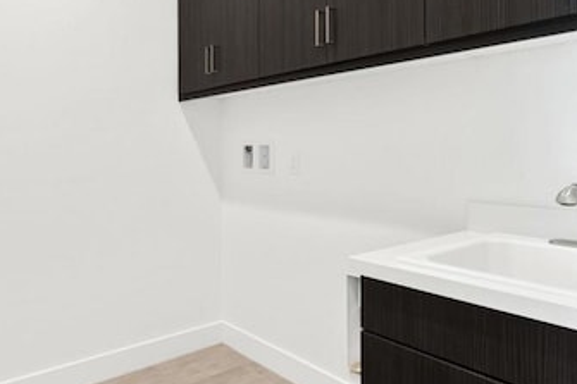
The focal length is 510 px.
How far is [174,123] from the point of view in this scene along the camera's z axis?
8.85 ft

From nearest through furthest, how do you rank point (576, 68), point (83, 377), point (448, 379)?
point (448, 379), point (576, 68), point (83, 377)

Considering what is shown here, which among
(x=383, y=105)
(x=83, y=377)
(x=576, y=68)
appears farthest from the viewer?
(x=83, y=377)

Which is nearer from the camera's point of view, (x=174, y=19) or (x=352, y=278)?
(x=352, y=278)

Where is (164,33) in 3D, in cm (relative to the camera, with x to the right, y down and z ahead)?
(-66, -85, 261)

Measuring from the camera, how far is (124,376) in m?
2.59

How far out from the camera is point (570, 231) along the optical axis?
152cm

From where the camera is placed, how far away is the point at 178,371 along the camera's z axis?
264cm

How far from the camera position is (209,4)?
2388 mm

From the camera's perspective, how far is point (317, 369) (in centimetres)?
238

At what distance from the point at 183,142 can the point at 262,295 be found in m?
0.92

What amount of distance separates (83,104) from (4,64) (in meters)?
0.38

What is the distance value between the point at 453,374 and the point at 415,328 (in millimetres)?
123

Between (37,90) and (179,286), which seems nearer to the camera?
(37,90)

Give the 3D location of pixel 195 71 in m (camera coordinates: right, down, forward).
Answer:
(-0.48, -0.62, 2.54)

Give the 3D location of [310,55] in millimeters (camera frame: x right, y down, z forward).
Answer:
(79, -504, 1835)

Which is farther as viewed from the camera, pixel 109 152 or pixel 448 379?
pixel 109 152

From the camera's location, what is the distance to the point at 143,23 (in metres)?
2.53

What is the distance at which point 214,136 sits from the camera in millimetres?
2876

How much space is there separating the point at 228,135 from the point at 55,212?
1.00m

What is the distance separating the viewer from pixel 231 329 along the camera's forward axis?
2897 mm

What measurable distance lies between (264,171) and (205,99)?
1.86ft

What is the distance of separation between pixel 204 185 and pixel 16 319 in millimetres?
1119
